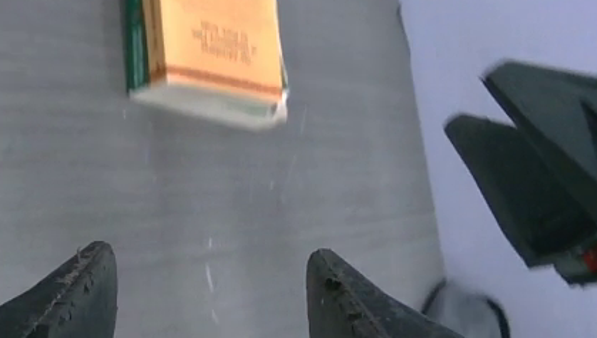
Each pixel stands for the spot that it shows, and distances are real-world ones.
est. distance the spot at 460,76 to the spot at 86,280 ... 26.5in
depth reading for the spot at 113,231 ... 14.3in
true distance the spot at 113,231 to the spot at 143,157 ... 2.2in
